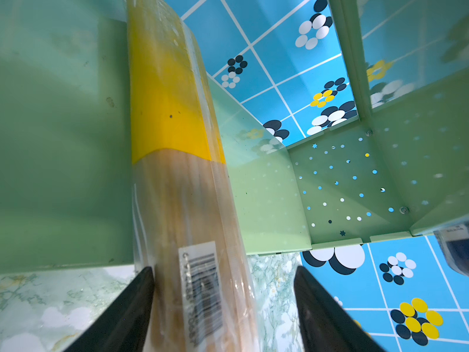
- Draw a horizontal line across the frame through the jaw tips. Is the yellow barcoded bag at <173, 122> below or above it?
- Above
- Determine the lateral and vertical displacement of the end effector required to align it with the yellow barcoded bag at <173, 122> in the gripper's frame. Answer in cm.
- Left 3 cm / up 5 cm
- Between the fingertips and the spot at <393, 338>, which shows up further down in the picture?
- The spot at <393, 338>
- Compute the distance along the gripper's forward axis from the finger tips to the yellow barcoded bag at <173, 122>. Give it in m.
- 0.06 m
